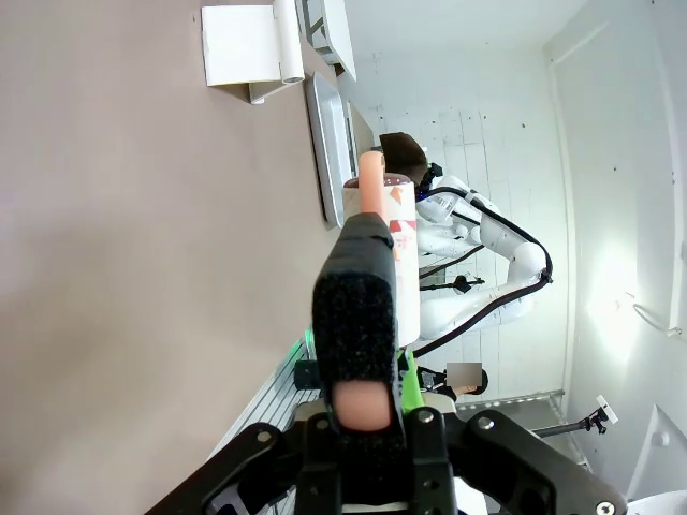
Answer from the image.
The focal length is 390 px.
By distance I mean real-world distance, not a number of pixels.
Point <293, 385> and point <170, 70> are 0.81 m apart.
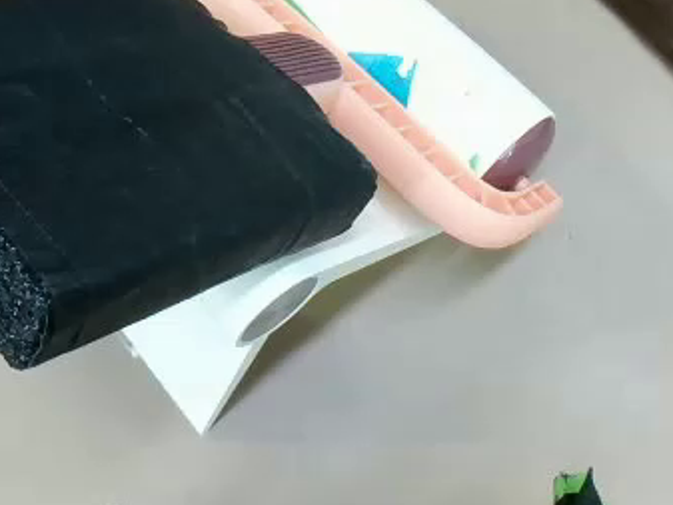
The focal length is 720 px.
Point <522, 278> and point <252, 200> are 0.14 m apart.
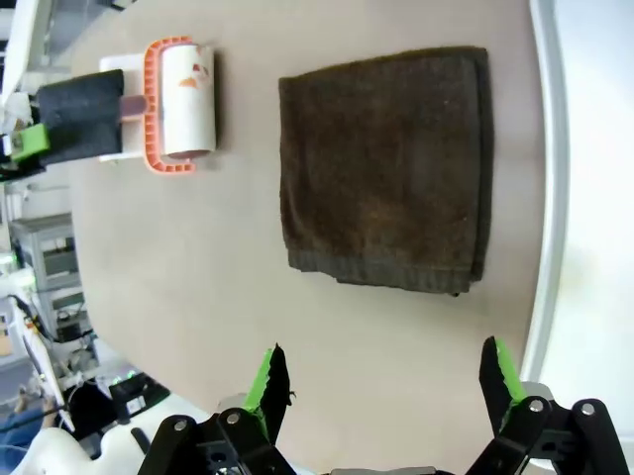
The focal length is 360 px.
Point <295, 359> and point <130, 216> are 0.32 m apart.
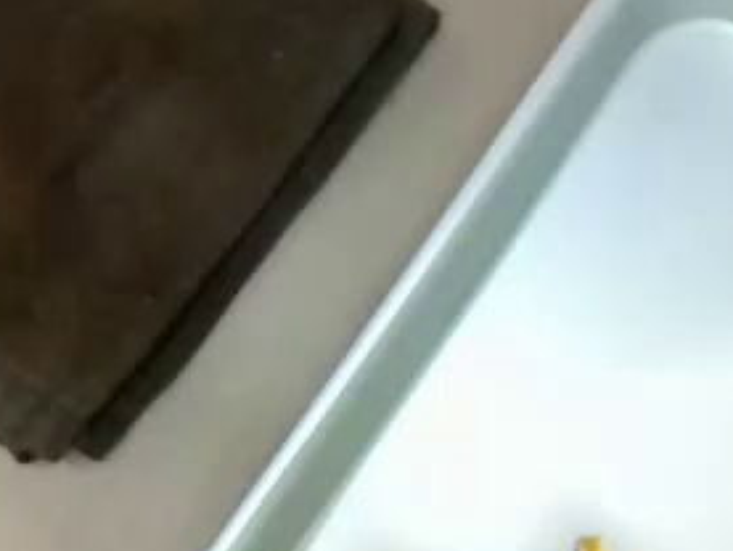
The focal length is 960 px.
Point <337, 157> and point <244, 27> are 0.04 m apart.
